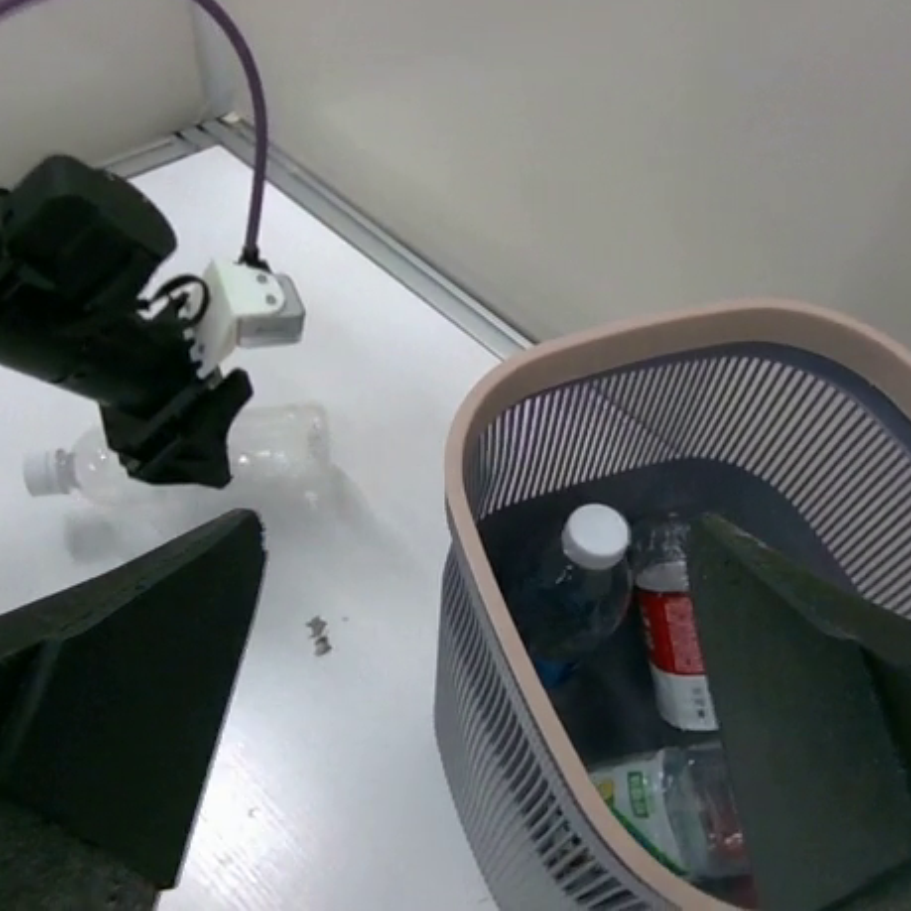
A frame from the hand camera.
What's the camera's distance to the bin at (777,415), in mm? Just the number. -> 428
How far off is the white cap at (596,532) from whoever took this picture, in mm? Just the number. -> 390
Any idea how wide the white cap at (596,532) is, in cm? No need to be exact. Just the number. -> 3
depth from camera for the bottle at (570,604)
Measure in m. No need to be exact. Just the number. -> 0.40
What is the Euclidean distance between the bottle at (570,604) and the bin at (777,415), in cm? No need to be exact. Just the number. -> 15
